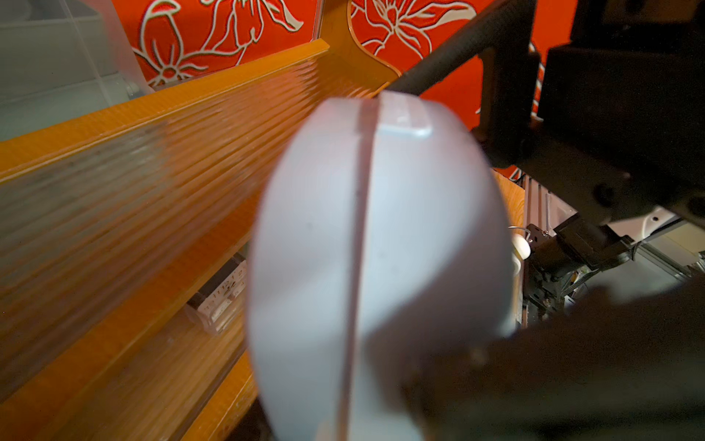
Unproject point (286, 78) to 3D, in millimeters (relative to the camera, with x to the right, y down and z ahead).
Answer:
(-86, -155, 304)

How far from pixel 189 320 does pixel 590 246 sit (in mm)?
581

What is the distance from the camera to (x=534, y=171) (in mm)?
115

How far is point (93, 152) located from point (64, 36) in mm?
100

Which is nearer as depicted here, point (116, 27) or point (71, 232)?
point (71, 232)

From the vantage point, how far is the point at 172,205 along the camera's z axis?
164mm

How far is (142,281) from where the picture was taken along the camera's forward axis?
0.134 m

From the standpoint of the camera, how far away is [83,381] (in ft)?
0.335

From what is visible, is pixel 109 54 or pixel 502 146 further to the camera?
pixel 109 54

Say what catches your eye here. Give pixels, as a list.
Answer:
- pale-blue clock (324, 248)

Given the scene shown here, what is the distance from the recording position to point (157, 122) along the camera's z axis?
19.9 centimetres

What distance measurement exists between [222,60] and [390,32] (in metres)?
0.454

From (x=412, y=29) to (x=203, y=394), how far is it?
0.819m

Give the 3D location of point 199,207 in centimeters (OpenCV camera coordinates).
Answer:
(-10.8, -0.4, 17.0)

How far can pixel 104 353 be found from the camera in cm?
10.9

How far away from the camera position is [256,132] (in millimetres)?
230

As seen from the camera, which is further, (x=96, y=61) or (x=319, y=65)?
(x=319, y=65)

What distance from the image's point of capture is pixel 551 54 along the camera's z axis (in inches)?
3.88
